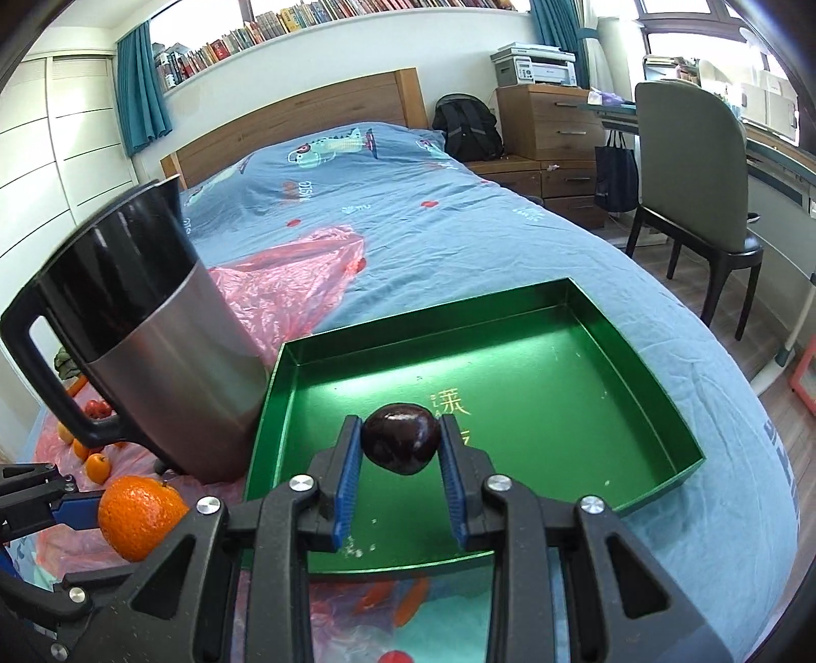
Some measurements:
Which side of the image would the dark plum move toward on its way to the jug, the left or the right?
left

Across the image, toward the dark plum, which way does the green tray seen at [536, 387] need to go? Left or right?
left

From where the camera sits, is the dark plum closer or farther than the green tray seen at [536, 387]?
closer

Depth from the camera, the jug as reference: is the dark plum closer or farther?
closer

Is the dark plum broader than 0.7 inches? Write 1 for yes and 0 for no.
1

